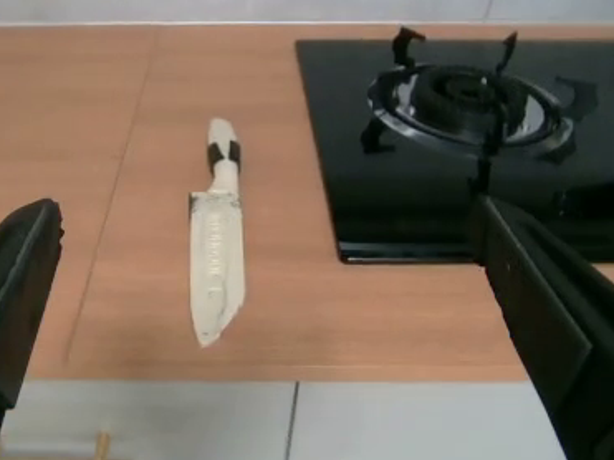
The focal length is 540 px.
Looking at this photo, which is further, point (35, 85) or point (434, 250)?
point (35, 85)

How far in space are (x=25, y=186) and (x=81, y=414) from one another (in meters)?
0.21

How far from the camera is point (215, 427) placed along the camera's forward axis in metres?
0.41

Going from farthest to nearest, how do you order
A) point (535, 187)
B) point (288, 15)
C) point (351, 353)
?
point (288, 15) > point (535, 187) > point (351, 353)

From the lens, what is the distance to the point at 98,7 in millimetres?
715

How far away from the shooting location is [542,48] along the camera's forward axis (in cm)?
70.3

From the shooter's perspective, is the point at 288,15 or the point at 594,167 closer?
the point at 594,167

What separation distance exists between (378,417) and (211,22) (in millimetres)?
578

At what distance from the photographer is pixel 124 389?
33.4 centimetres

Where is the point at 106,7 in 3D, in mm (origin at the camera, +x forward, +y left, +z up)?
(717, 278, 310)

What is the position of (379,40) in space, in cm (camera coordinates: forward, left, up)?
(73.1, -9.2, 25.0)

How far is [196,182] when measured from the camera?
0.47 m

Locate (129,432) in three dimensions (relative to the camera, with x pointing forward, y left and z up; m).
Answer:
(0.393, 0.133, -0.153)

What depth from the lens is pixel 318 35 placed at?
72.5cm

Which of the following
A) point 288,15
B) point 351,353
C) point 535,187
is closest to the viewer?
point 351,353

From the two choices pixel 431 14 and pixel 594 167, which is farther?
pixel 431 14

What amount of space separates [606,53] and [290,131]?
420mm

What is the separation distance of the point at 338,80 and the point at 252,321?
34.1 cm

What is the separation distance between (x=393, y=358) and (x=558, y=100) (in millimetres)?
393

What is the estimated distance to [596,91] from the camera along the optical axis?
2.060 feet

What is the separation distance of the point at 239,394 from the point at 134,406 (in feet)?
0.23

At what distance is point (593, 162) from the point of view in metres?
0.53

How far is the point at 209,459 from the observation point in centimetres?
45.0
